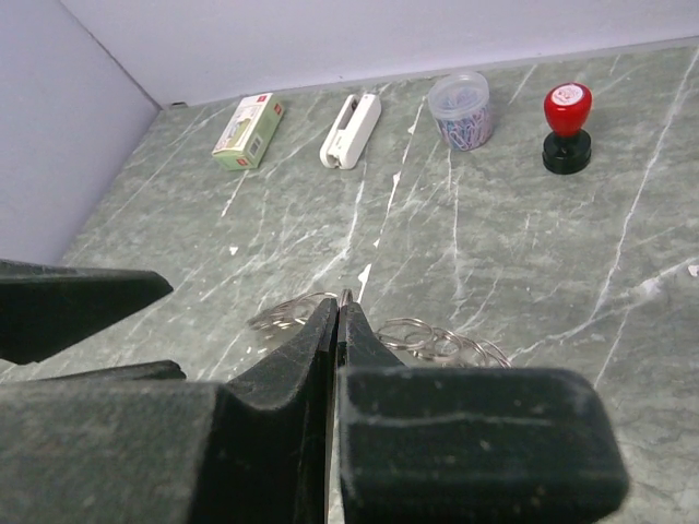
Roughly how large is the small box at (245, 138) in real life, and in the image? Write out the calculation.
Real span: about 12.0 cm
Edges: (229, 169), (271, 93)
Apparent span = sqrt((271 - 229)^2 + (169 - 93)^2) = 87 px
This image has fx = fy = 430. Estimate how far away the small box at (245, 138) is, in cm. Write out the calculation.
Distance from the camera = focal length * real span / apparent span = 430 * 12.0 / 87 = 59.3 cm
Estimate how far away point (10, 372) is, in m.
0.544
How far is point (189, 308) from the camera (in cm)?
48.3
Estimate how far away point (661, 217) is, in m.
0.341
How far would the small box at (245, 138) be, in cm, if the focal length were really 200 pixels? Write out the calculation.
Distance from the camera = focal length * real span / apparent span = 200 * 12.0 / 87 = 27.6 cm
